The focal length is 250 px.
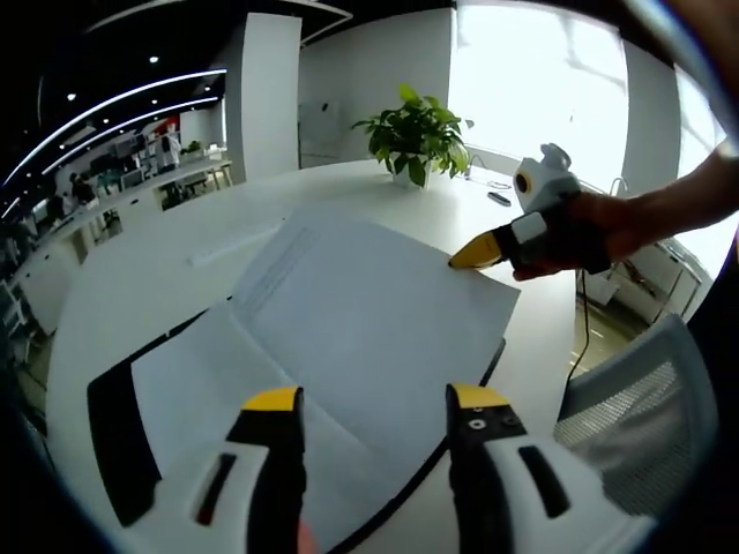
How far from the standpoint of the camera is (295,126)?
2.48m

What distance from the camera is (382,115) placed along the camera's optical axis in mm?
657

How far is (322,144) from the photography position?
307.1 centimetres

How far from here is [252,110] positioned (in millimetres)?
1953

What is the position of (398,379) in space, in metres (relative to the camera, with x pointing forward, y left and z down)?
(0.188, -0.021, 0.084)

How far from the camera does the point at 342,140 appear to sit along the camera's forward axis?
286.2cm

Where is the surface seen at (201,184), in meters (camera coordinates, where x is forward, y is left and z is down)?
(3.129, 2.899, -1.559)

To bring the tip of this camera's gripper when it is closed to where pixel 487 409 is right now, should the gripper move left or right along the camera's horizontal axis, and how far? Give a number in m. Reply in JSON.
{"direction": "right", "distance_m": 0.043}

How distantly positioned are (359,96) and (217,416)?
325.7 centimetres

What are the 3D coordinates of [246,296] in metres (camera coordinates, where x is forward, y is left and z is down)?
(0.285, 0.165, 0.025)

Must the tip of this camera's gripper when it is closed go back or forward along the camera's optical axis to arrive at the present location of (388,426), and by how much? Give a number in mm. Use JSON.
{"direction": "forward", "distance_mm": 53}

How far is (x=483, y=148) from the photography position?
1.93 m

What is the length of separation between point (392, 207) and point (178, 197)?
4.22 m

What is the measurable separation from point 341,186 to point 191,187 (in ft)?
12.75

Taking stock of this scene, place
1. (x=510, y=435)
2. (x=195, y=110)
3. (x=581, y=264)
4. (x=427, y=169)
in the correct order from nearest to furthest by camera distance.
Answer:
(x=510, y=435), (x=581, y=264), (x=427, y=169), (x=195, y=110)

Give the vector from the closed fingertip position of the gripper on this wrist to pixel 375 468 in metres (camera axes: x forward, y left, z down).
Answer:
(0.027, 0.002, 0.086)

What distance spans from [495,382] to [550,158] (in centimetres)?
24.5

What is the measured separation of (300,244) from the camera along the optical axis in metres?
0.29

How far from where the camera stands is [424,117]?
66.5 centimetres

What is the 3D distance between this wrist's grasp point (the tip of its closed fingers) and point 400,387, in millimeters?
78

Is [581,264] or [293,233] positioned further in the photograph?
[293,233]

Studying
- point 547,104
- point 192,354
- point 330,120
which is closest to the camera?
point 192,354

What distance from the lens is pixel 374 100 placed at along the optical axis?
7.673 feet

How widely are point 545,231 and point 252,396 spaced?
0.30 m

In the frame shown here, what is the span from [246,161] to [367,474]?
2.92m

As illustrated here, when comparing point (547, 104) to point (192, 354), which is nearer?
point (192, 354)

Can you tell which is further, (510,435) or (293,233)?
(293,233)
